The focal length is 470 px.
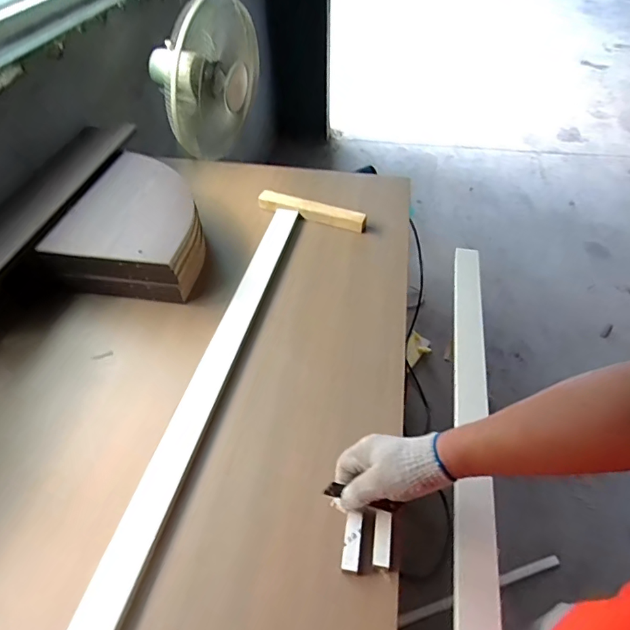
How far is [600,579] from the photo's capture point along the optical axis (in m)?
1.335

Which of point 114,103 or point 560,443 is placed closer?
point 560,443

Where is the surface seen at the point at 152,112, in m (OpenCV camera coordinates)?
(-0.507, -0.634, 1.466)

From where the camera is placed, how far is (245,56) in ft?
4.504

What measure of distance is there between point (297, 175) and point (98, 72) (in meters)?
0.598

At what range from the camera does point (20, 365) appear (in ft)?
2.384

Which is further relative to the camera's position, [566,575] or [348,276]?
[566,575]

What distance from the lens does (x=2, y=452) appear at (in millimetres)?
670

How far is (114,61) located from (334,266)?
90.2 cm

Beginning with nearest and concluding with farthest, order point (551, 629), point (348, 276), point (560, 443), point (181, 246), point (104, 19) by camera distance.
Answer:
point (560, 443) → point (551, 629) → point (181, 246) → point (348, 276) → point (104, 19)

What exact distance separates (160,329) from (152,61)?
0.826m

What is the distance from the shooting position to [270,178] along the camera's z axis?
124.1 centimetres

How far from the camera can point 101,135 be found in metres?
1.212

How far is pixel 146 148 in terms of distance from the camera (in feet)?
4.909

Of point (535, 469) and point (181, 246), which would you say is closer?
point (535, 469)

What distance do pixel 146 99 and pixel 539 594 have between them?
185.1 cm

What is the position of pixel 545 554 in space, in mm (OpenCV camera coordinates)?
(667, 691, 1353)

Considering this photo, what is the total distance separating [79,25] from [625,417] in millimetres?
1357

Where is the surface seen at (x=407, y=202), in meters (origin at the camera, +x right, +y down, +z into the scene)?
(0.224, -0.274, 1.141)

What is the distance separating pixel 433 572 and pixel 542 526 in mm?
382

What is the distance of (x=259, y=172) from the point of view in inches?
48.68

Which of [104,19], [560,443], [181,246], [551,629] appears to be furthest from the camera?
[104,19]

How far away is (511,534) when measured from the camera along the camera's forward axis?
1391 millimetres
